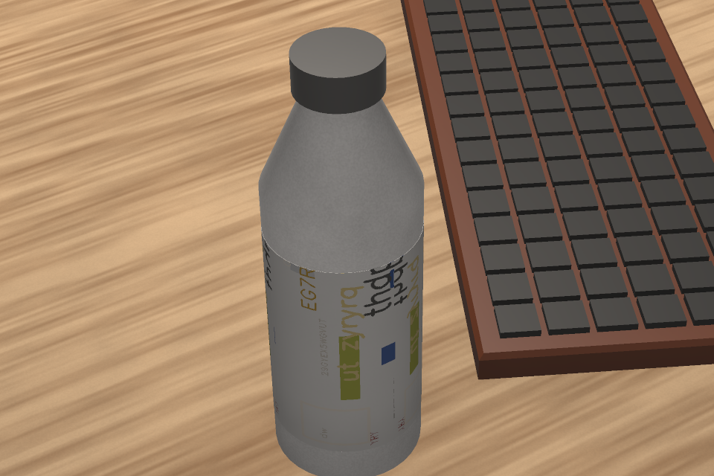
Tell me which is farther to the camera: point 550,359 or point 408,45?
point 408,45

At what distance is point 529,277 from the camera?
605mm

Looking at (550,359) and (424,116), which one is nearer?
(550,359)

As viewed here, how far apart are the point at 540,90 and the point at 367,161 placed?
0.266 meters

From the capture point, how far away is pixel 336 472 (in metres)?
0.537

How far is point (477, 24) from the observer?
29.83 inches

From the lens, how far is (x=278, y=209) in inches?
18.73

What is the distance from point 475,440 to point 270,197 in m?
0.136

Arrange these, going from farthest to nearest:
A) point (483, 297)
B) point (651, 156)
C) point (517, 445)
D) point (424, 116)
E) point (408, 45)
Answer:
point (408, 45), point (424, 116), point (651, 156), point (483, 297), point (517, 445)

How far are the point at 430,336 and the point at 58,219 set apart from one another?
7.13 inches

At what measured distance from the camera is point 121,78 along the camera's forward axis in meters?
0.755

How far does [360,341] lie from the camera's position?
0.498 meters

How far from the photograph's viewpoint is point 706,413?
22.17 inches

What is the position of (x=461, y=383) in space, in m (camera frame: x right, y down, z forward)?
(0.040, 0.056, 0.578)

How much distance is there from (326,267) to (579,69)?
0.940 feet

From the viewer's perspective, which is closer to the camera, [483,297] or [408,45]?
[483,297]

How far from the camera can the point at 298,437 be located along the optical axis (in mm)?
535

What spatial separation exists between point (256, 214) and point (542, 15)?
20.1 centimetres

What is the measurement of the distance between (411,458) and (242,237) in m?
0.150

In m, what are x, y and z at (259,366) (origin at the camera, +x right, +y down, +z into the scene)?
(-0.039, 0.051, 0.587)

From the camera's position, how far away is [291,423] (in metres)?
0.533

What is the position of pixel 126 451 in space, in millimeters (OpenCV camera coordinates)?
(-85, 79, 553)

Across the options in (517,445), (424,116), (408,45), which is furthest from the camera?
(408,45)
